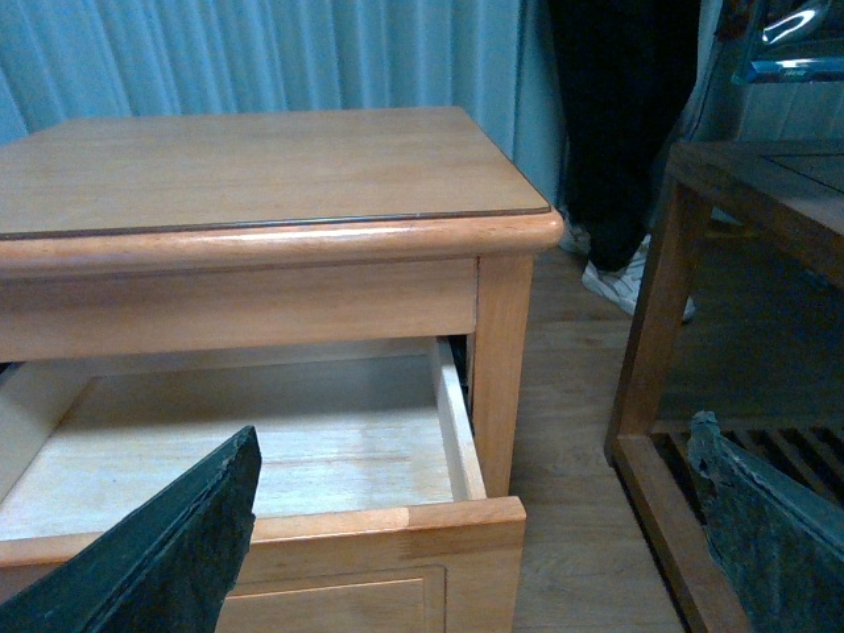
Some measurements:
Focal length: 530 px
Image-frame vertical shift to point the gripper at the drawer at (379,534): down
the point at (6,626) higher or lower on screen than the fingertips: lower
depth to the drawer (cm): 23.4
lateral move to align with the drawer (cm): 2.8 to the left
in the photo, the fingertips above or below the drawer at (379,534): above
